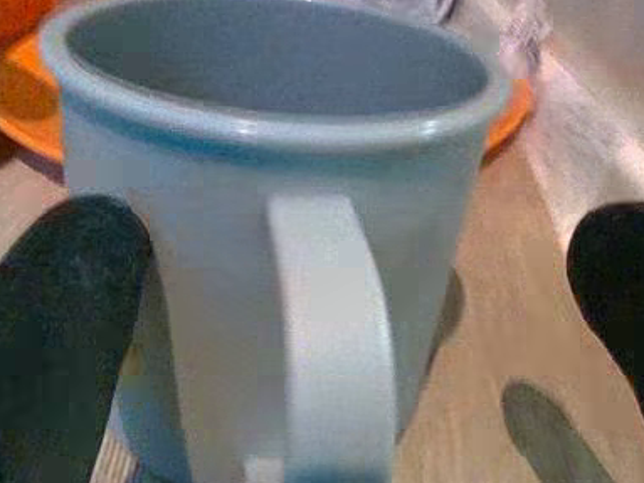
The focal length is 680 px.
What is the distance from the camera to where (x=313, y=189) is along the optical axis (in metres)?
0.093

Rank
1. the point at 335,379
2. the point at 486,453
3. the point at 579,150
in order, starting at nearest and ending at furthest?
the point at 335,379 → the point at 486,453 → the point at 579,150

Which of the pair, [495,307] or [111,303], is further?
[495,307]

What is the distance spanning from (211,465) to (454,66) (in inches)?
3.44

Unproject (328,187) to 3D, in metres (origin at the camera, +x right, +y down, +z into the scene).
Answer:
(0.001, -0.007, 0.093)

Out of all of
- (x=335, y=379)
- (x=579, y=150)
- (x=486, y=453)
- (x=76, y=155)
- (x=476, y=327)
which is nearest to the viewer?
(x=335, y=379)

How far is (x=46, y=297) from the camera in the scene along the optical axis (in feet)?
0.241

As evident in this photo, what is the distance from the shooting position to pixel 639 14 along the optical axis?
0.208 metres

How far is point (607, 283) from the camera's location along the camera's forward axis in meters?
0.094

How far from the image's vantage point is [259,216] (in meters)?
0.094

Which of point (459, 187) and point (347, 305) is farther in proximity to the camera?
point (459, 187)

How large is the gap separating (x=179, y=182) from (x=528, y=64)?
9.13 inches

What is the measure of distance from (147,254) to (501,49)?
0.870 feet

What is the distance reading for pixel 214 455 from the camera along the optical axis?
122 mm

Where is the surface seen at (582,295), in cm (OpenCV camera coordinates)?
(3.8, 0.8, 10.2)

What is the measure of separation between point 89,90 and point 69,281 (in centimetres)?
3.2

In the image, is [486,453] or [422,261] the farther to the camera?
[486,453]

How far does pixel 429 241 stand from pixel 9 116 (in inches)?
6.52

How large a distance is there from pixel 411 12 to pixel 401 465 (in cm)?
33.1

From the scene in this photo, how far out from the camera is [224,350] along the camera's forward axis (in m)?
0.108

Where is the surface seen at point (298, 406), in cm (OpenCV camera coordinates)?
(-0.3, 1.8, 7.5)

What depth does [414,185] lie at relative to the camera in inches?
3.96

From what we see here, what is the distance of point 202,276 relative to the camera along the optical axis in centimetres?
10.1
